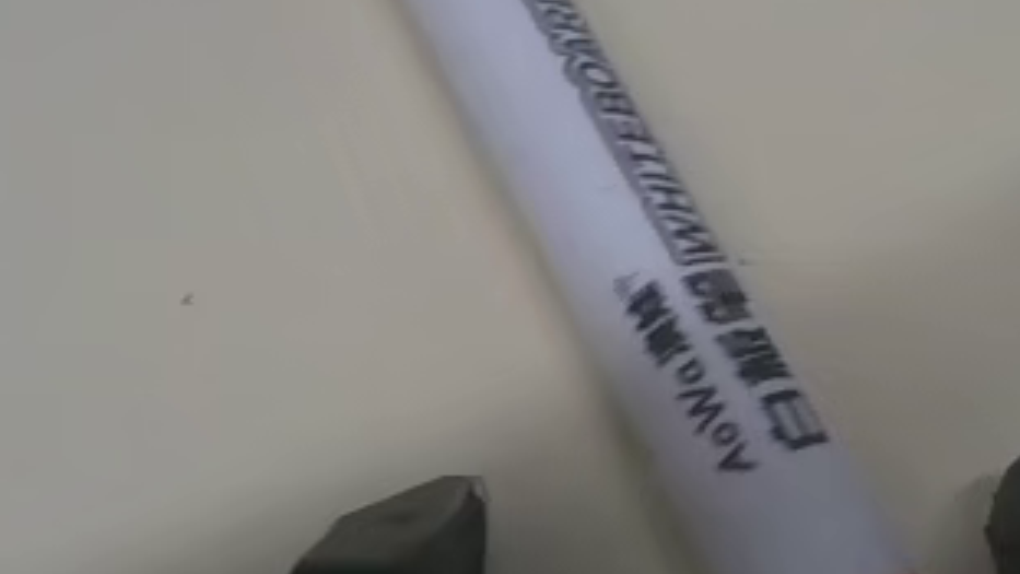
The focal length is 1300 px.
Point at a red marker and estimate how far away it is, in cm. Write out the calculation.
Pixel: (641, 267)
Opposite edges: (648, 454), (796, 375)
Apparent size = √((796 - 648)² + (454 - 375)²) = 168 px
Real size ≈ 1.3 cm
Distance = focal length × real size / apparent size = 1300 × 1.3 / 168 = 10.1 cm
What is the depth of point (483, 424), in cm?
11.3
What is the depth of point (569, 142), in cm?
11.1
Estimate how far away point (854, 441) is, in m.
0.112
